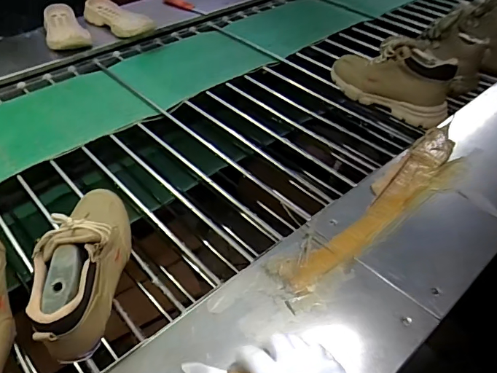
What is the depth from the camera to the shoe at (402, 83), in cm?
92.9
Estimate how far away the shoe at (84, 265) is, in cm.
57.6
